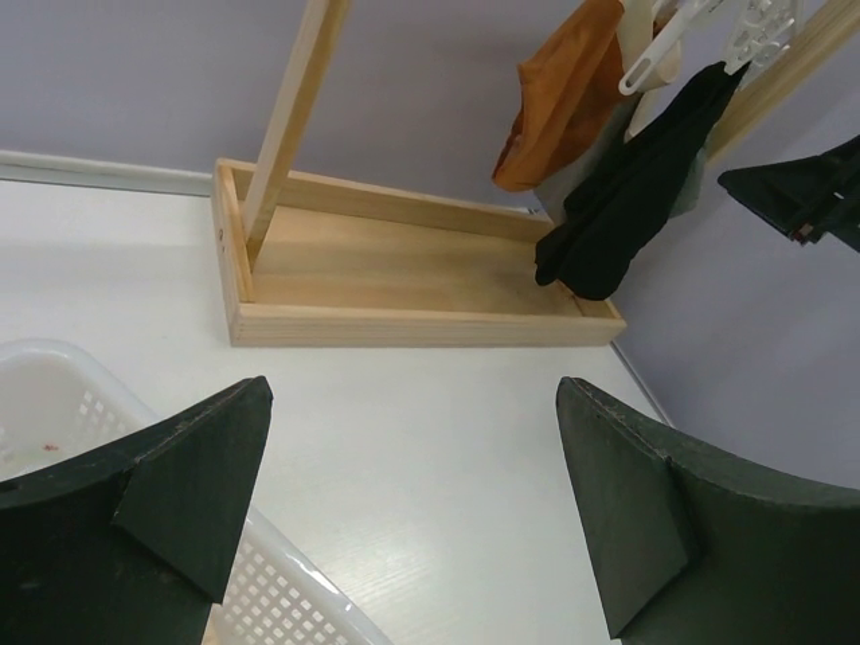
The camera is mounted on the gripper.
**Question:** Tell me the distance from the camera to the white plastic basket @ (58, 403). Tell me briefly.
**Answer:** Estimated at 34.7 cm.

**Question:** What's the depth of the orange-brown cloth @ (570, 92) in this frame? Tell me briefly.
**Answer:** 50.1 cm.

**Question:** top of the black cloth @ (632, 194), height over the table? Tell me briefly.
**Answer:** Its top is 37.5 cm up.

